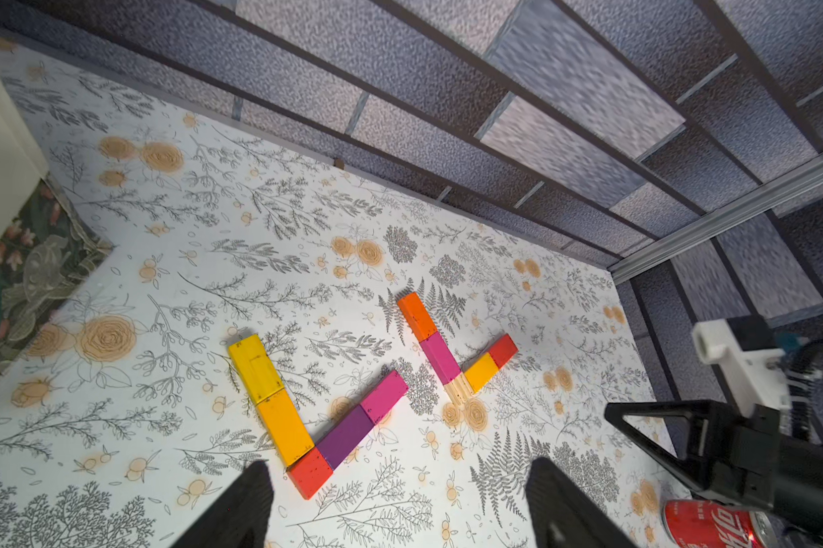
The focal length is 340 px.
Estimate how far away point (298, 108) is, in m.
0.474
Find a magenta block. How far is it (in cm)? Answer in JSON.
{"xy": [389, 392], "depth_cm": 38.5}
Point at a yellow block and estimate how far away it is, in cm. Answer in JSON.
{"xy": [277, 410], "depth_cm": 31.9}
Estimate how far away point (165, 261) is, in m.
0.339
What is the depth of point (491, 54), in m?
0.433
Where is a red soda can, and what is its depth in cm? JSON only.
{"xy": [714, 528], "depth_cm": 48.6}
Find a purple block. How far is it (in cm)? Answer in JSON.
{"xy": [353, 429], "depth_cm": 34.7}
